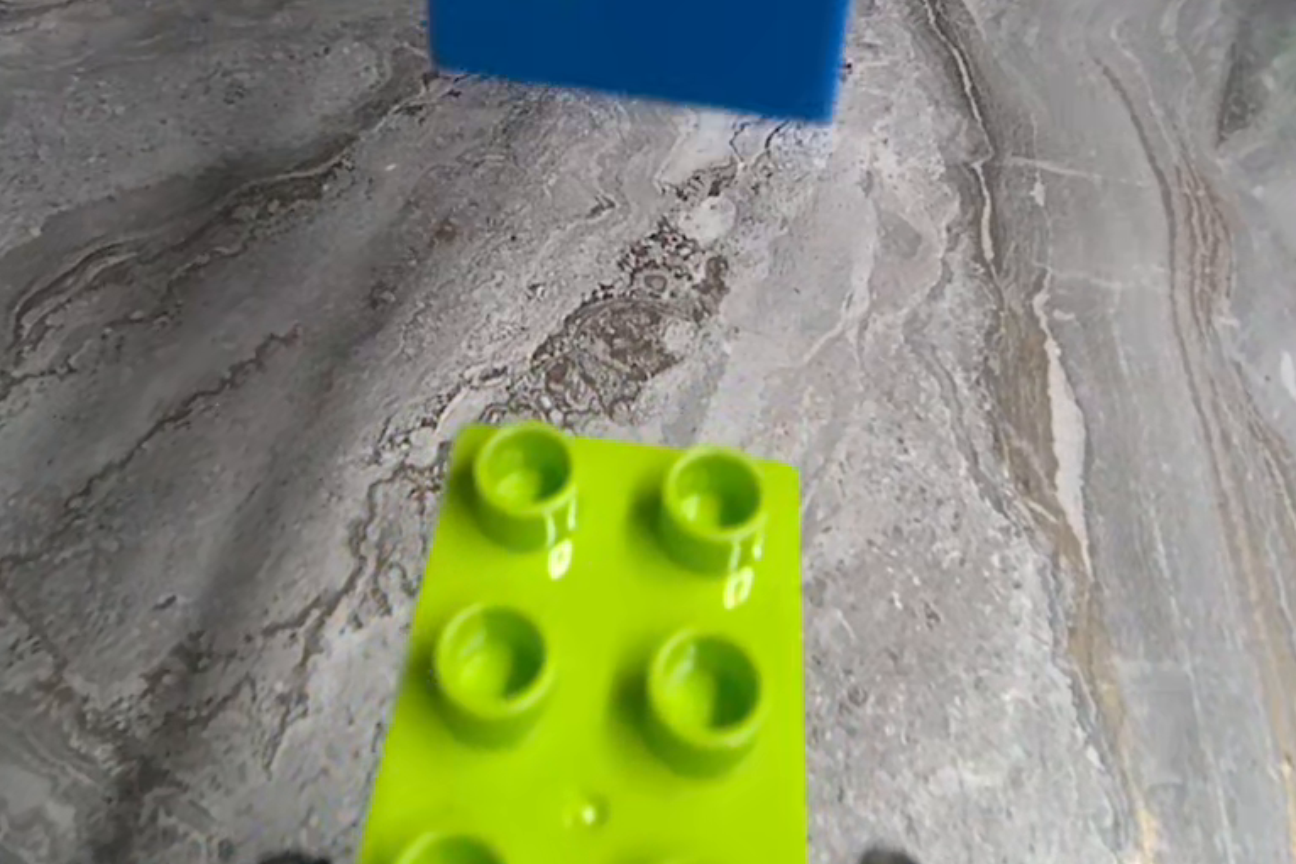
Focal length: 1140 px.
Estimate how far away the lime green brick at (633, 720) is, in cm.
8.7
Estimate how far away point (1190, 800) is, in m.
0.192
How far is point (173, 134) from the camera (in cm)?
30.2
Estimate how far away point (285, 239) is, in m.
0.276
